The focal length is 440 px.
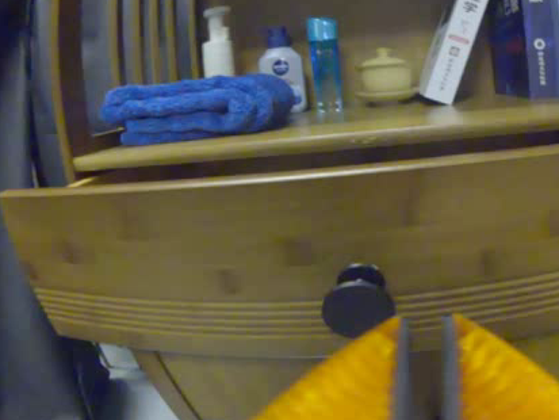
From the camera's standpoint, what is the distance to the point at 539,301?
18.2 cm

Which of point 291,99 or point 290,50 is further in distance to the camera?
point 290,50

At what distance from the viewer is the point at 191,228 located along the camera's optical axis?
205mm

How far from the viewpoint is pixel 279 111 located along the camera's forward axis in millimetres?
444

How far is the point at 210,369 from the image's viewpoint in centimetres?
23.6

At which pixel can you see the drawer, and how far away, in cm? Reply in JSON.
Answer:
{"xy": [366, 243], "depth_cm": 18.8}

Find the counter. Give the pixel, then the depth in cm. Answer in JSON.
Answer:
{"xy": [501, 117], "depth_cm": 31.5}

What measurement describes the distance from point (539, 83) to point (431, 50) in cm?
18.7

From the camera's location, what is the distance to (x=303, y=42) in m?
0.649

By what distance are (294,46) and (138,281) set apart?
1.800 ft

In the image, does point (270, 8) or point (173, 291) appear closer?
point (173, 291)

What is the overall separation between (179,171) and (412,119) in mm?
216

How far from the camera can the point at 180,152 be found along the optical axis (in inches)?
14.55

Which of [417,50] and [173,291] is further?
[417,50]

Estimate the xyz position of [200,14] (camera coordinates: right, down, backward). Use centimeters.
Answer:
(-15.2, -35.2, -66.2)

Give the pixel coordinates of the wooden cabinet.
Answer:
(203,385)

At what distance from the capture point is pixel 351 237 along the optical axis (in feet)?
0.620

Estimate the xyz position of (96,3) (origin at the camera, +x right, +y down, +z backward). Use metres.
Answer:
(-0.409, -0.435, -0.755)

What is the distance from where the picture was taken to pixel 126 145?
0.449 metres

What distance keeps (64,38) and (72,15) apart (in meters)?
0.030

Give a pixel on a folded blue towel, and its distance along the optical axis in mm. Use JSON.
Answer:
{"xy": [196, 107], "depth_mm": 404}
